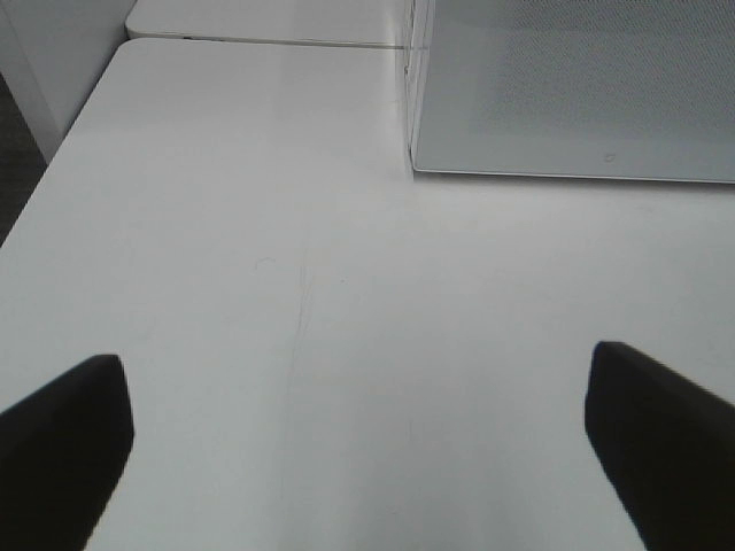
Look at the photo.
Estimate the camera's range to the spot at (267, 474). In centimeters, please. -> 34.9
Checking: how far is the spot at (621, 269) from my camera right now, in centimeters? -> 46.5
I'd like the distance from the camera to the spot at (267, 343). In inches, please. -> 16.2
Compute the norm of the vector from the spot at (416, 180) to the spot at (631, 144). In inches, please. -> 7.4
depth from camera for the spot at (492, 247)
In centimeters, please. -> 47.9
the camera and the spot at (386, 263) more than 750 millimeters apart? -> no
